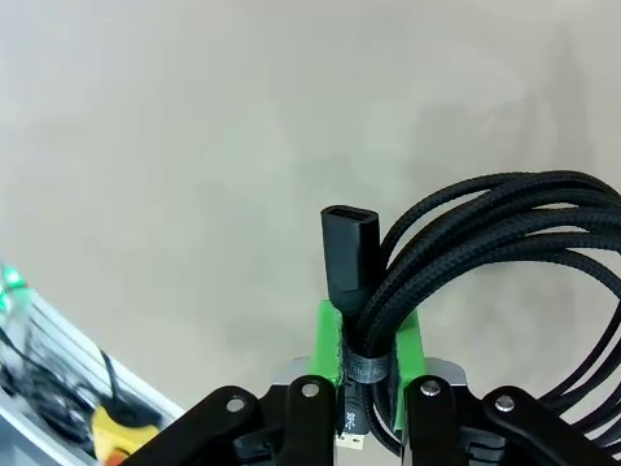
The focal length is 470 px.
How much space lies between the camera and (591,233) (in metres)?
0.112

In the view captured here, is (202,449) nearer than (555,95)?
Yes

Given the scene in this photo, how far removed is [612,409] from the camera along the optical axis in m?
0.133

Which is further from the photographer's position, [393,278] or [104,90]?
[104,90]

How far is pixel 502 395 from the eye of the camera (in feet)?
0.325

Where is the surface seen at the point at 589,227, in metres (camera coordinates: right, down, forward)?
(0.078, -0.001, 0.116)

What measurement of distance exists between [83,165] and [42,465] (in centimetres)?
63.0

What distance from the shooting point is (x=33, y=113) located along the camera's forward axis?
0.245 meters

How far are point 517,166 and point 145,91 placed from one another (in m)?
0.180

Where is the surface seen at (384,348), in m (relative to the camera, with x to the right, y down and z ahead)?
(0.021, 0.034, 0.135)

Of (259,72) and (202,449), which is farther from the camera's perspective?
(259,72)

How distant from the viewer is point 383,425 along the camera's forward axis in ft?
0.494

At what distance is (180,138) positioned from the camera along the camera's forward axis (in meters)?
0.224

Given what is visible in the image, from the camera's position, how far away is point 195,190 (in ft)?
0.764

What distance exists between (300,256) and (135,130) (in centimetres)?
10.7

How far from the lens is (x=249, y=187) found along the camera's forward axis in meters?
0.224

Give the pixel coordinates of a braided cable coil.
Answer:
(506, 212)

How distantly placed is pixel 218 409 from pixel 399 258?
6.3cm
